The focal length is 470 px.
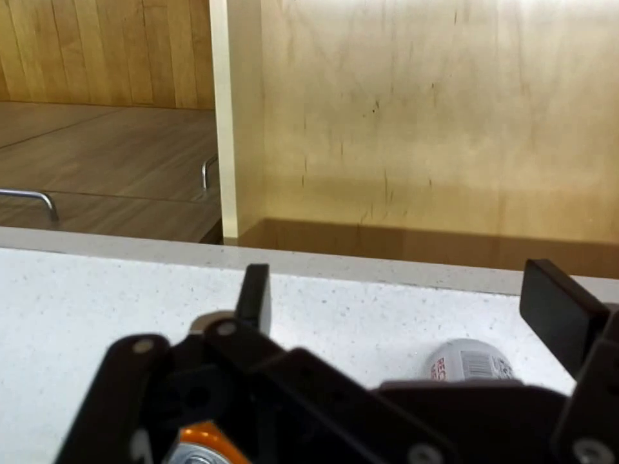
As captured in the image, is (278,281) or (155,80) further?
(155,80)

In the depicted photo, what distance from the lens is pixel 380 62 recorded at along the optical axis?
1.308 ft

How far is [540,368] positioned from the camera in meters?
0.315

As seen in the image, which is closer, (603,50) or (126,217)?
(603,50)

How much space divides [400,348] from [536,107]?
23.3cm

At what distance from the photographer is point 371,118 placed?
41.9 cm

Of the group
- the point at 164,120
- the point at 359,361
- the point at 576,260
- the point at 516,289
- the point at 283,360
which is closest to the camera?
the point at 283,360

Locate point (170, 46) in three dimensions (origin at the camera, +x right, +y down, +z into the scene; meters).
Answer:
(-0.331, -0.443, 1.114)

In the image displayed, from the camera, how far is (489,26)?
374 mm

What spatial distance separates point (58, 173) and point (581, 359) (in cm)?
64.7

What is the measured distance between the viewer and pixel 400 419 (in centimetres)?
7.5

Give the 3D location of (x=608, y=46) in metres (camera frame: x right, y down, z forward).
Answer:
(0.233, -0.145, 0.367)

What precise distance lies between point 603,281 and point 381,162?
20.1cm

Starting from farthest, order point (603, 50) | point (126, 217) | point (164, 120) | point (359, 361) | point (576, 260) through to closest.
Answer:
point (164, 120)
point (126, 217)
point (576, 260)
point (603, 50)
point (359, 361)

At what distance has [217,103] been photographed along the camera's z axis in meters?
0.343

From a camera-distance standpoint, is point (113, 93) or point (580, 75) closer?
point (580, 75)

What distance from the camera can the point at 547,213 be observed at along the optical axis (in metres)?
0.427

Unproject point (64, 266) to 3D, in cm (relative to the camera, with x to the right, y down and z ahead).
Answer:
(-18.0, 2.5, 34.5)

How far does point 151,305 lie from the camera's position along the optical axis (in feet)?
1.138

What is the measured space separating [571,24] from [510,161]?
11.4 cm

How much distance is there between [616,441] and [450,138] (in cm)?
37.1

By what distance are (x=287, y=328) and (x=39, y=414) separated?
25.5 centimetres

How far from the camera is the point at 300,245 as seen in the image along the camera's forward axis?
0.481m
